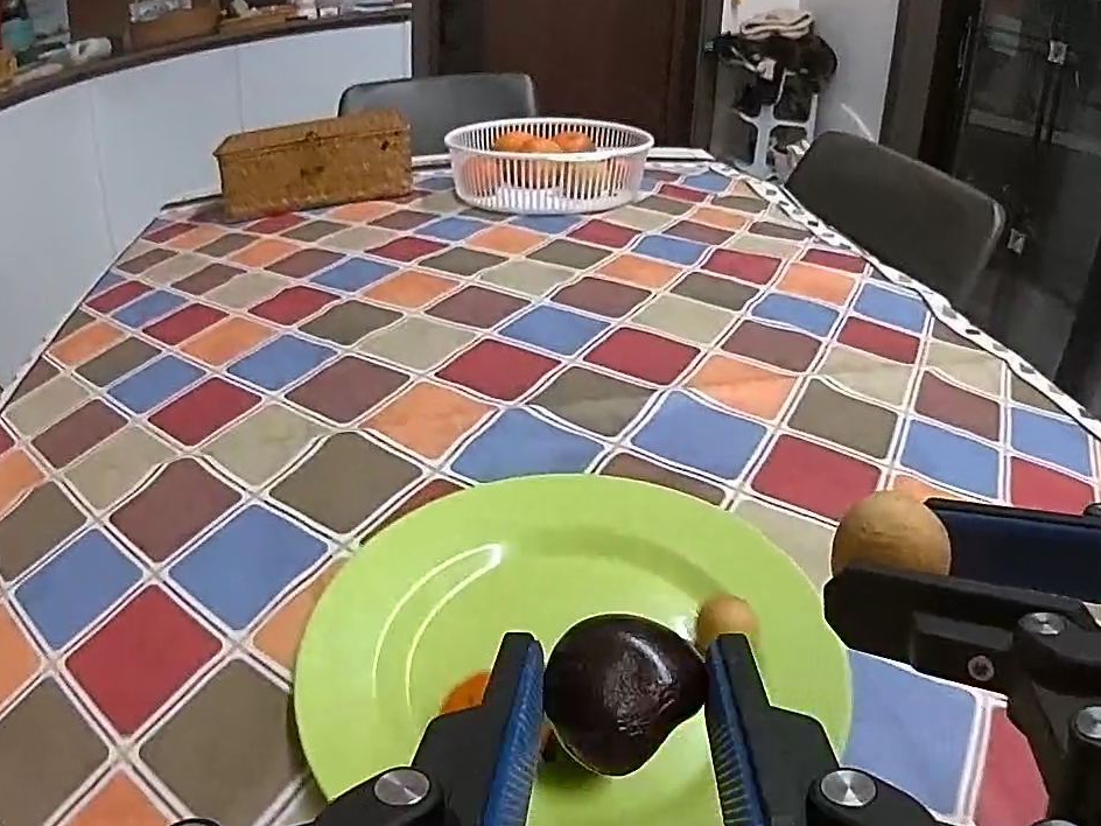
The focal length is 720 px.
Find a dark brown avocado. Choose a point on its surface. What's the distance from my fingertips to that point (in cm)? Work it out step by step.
Where the fingertips would meet: pixel (621, 659), depth ≈ 13.1 cm
Dark brown avocado: pixel (626, 698), depth ≈ 11.3 cm
Forward = object depth - fingertip depth = 11.3 - 13.1 = -1.8 cm
Right of the fingertips ≈ 0.1 cm
Down from the fingertips ≈ 0.2 cm
Straight-line distance = √(forward² + right² + down²) = √((-1.8)² + 0.1² + 0.2²) = 1.8 cm
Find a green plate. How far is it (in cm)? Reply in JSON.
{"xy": [422, 613], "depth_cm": 29.8}
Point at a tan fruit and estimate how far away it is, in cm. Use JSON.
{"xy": [891, 534], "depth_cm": 14.2}
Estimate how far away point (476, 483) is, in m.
0.386
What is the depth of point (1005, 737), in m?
0.265
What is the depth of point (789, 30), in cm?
184.3
